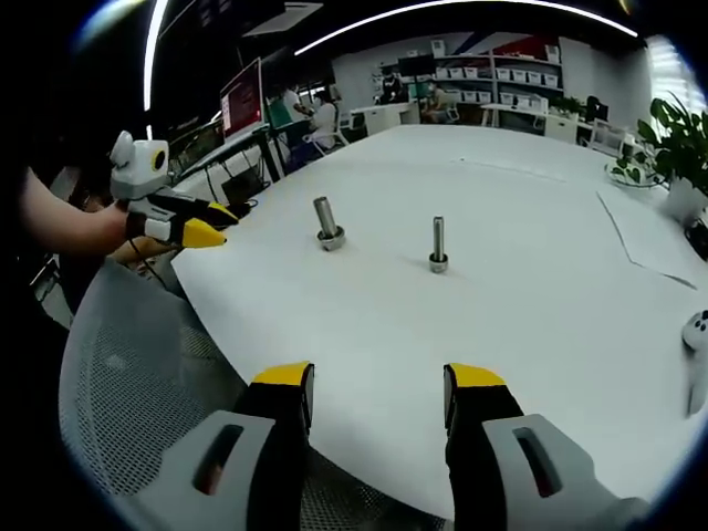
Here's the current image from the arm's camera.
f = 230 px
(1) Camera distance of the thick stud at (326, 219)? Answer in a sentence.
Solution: The distance between the lens and the thick stud at (326, 219) is 0.289 meters.
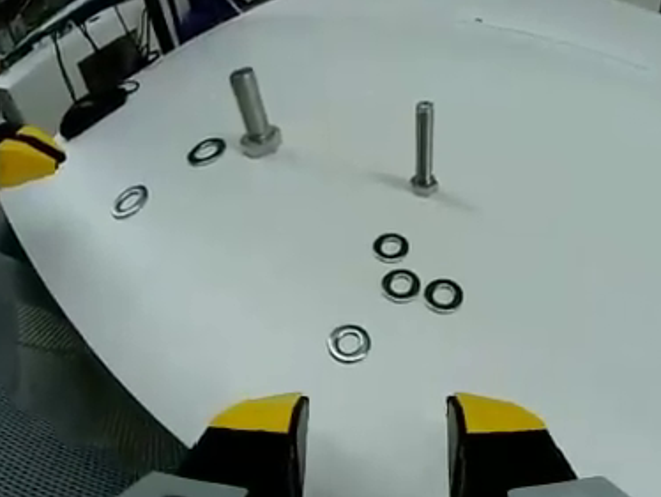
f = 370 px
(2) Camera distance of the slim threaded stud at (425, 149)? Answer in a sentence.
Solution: The distance between the lens and the slim threaded stud at (425, 149) is 0.203 meters.
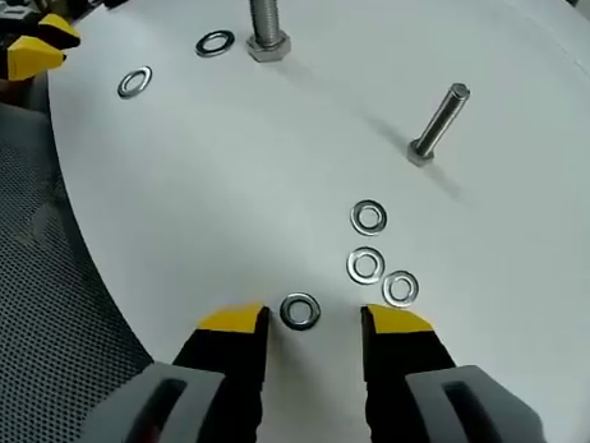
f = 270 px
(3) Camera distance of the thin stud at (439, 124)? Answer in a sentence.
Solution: The distance between the lens and the thin stud at (439, 124) is 0.112 meters.
